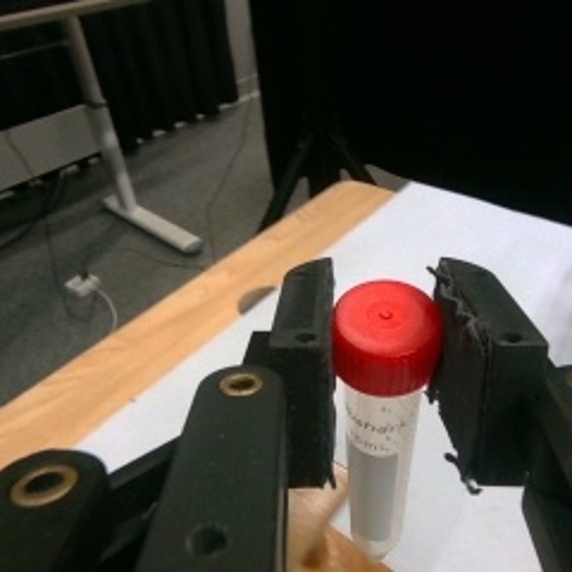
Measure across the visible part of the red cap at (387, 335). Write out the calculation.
Actual size ≈ 2.1 cm
Opposite edges: (387, 282), (387, 394)
Size in pixels = 394 - 282 = 112 px
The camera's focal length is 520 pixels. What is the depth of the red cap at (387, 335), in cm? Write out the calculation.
Distance from the camera = focal length * actual size / size in pixels = 520 * 2.1 / 112 = 9.8 cm
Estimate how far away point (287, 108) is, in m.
1.456
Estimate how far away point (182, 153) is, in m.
2.201
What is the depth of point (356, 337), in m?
0.090
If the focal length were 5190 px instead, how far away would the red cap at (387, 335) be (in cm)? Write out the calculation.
Distance from the camera = focal length * actual size / size in pixels = 5190 * 2.1 / 112 = 97.3 cm
